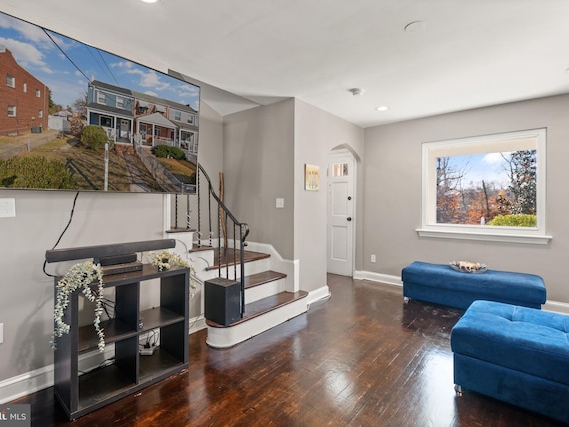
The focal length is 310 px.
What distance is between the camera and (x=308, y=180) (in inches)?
154

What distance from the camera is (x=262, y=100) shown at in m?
3.85

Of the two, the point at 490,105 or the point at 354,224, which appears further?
the point at 354,224

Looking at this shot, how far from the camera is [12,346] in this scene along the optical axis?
197cm

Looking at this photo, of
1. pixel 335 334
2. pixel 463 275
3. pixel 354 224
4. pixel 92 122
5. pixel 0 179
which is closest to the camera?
pixel 0 179

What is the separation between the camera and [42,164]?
1.98 m

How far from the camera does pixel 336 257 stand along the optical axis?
558 centimetres

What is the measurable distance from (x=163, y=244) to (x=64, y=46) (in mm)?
1477

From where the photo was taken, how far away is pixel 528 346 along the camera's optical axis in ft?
6.24

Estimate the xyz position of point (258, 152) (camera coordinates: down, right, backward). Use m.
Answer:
(-0.80, -0.34, -4.07)

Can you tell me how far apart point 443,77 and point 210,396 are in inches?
137

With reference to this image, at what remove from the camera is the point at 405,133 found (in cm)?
473

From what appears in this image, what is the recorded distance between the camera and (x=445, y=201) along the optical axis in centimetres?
452

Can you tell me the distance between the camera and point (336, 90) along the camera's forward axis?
11.5 ft

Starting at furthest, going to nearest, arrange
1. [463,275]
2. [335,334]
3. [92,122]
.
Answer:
1. [463,275]
2. [335,334]
3. [92,122]

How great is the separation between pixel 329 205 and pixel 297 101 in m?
2.32

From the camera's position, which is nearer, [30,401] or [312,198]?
[30,401]

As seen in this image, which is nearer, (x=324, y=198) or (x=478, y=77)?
(x=478, y=77)

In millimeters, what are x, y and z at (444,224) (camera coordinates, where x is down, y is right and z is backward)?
(158, 2302, -4481)

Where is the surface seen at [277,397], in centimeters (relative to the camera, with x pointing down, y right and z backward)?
(122, -5, -205)

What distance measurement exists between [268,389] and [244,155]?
2928 mm

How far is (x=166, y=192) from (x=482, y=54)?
2.92m

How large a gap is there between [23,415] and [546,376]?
312 centimetres
